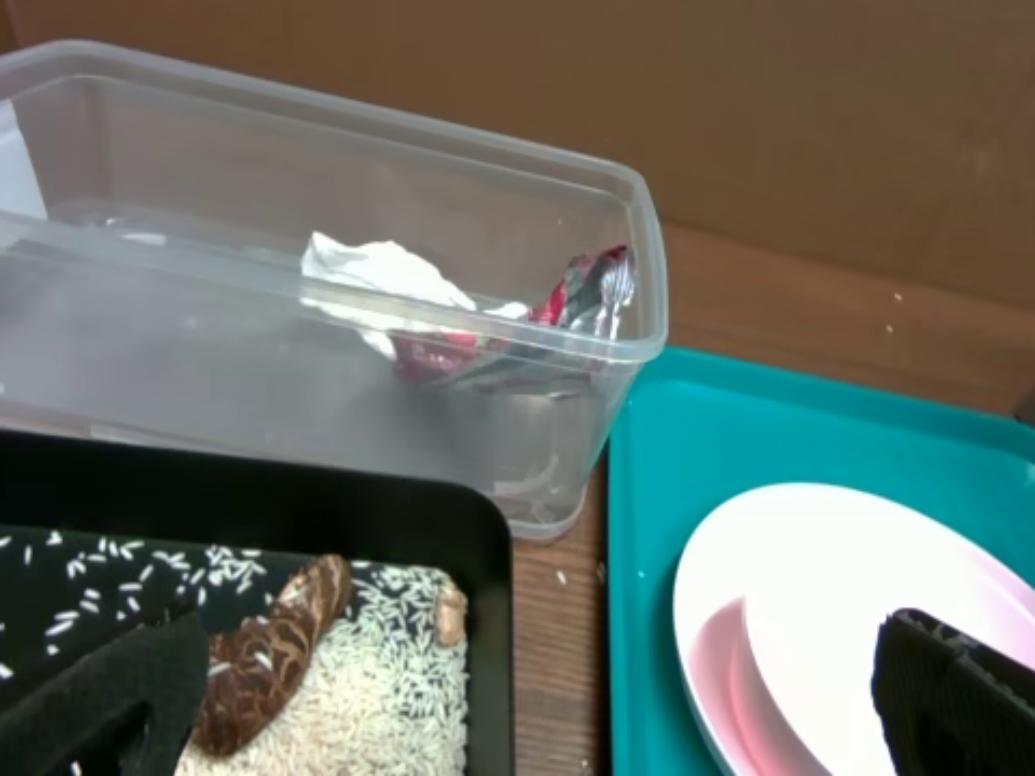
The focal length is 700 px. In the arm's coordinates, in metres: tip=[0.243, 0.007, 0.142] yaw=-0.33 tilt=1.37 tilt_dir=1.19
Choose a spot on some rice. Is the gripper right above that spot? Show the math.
Rice: at (371, 721)
Going straight down, the gripper lands: below the picture
Offset right in the picture ~ -0.022 m
Offset up in the picture ~ 0.058 m
Picture right, in the arm's axes = (cos(yaw), sin(yaw)) = (cos(-0.33), sin(-0.33)) = (0.946, -0.324)
Picture up, in the arm's axes = (-sin(yaw), cos(yaw)) = (0.324, 0.946)
Move = offset right * picture right + offset up * picture up = -0.022 * (0.946, -0.324) + 0.058 * (0.324, 0.946) = (-0.002, 0.062) m
New position = tip + move = (0.243, 0.007) + (-0.002, 0.062) = (0.241, 0.069) m
Length of the move = sqrt((-0.002)**2 + 0.062**2) = 0.062 m
Lined up (within 0.02 m)? 0.062 >= 0.02, so no
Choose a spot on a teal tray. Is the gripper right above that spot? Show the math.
Teal tray: at (729, 427)
Going straight down, the gripper lands: below the picture
Offset right in the picture ~ 0.143 m
Offset up in the picture ~ 0.244 m
Picture right, in the arm's axes = (cos(yaw), sin(yaw)) = (cos(-0.33), sin(-0.33)) = (0.946, -0.324)
Picture up, in the arm's axes = (-sin(yaw), cos(yaw)) = (0.324, 0.946)
Move = offset right * picture right + offset up * picture up = 0.143 * (0.946, -0.324) + 0.244 * (0.324, 0.946) = (0.214, 0.184) m
New position = tip + move = (0.243, 0.007) + (0.214, 0.184) = (0.457, 0.191) m
Length of the move = sqrt(0.214**2 + 0.184**2) = 0.282 m
Lined up (within 0.02 m)? 0.282 >= 0.02, so no
